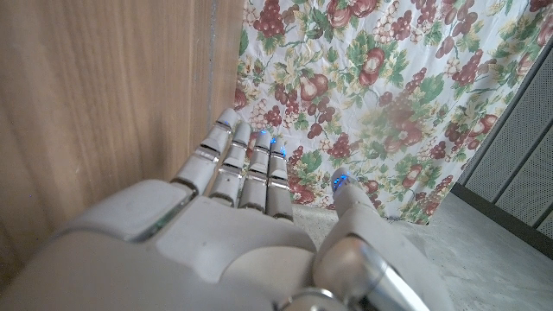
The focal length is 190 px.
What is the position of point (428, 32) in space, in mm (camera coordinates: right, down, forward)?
(406, -329, 530)

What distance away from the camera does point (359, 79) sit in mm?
577

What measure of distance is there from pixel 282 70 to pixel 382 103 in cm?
32.6

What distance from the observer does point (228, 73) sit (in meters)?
0.448

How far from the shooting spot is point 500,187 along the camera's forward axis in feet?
3.679

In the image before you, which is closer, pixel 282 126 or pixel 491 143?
pixel 282 126

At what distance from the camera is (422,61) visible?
561mm

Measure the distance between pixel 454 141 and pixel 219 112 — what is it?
2.535 ft

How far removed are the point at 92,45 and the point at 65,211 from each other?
3.51 inches

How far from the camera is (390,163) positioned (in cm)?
70.2

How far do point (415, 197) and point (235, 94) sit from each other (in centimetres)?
76.4

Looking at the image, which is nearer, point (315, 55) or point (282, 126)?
point (315, 55)

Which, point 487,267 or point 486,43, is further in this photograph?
point 487,267

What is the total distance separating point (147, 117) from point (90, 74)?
6.3 centimetres

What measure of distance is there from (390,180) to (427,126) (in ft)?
0.688

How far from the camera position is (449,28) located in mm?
526

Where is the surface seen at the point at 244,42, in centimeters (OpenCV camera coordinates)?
(-9.8, -30.3, 53.0)

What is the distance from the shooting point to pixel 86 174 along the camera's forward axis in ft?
0.397

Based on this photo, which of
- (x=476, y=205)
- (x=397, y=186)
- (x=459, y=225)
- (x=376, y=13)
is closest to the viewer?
(x=376, y=13)

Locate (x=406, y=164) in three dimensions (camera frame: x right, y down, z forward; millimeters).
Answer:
(462, 7, 705)

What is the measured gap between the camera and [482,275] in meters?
0.709

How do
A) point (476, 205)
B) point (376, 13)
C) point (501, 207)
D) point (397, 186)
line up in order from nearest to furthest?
point (376, 13) < point (397, 186) < point (501, 207) < point (476, 205)

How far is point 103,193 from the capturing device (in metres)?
0.137
